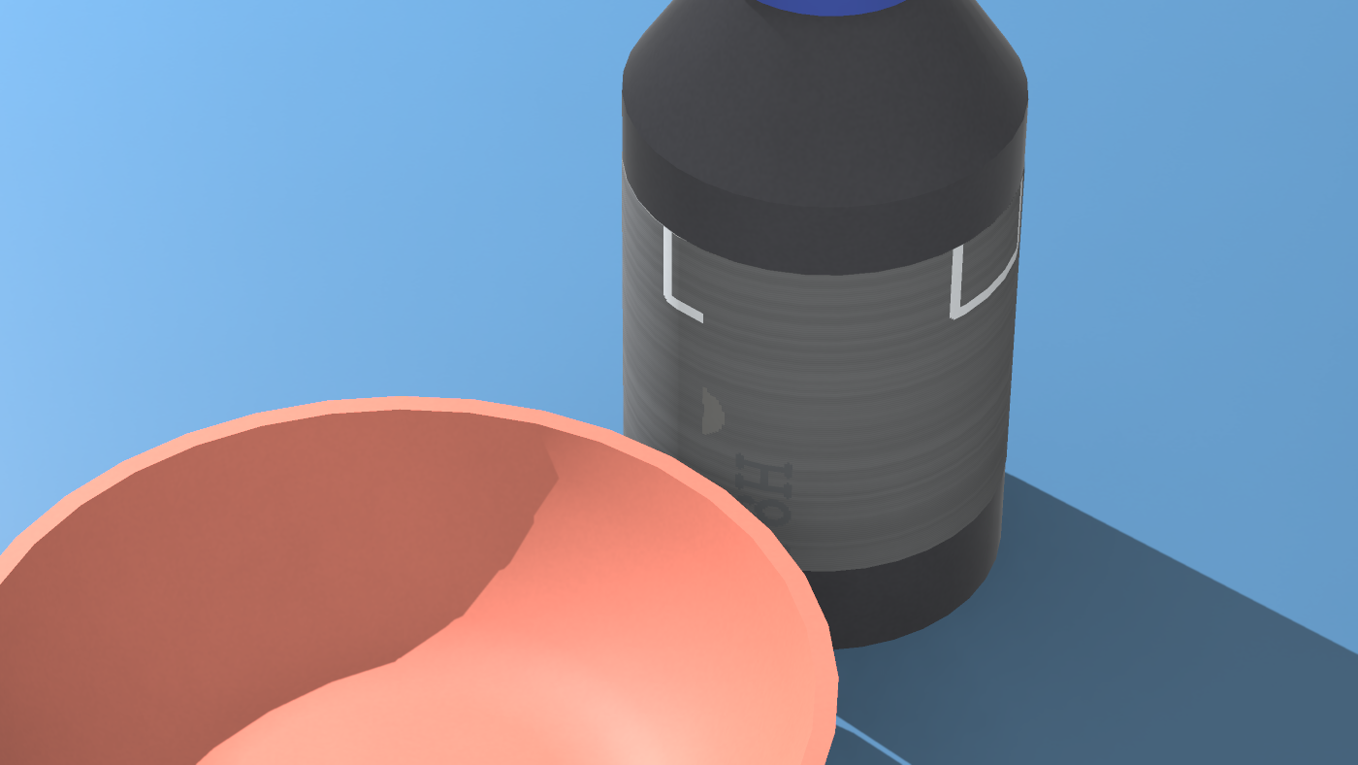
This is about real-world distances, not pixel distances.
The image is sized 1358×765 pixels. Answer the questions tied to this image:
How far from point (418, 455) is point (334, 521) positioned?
0.050ft

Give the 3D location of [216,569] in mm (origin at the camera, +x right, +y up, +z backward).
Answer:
(-65, -26, -635)

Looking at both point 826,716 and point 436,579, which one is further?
point 436,579

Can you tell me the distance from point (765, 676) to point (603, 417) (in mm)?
85

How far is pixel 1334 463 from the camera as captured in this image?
0.676 meters

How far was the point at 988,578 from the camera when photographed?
65.6cm

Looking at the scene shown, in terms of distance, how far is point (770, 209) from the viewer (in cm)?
59.6

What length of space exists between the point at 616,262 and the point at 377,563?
0.092 m

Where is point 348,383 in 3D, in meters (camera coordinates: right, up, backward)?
(-0.050, 0.000, -0.690)

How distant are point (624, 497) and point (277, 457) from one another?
4.9 cm

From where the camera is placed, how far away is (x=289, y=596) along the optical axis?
0.638 metres

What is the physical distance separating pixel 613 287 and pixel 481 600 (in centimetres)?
8.6

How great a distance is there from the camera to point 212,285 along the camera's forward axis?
0.709 meters

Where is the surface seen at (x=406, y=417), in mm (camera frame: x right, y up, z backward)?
(-38, -5, -640)

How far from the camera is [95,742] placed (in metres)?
0.615

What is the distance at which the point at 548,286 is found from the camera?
0.709 metres

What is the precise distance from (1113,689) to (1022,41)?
16.0cm

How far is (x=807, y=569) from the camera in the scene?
0.634 metres

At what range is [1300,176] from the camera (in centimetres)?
73.2
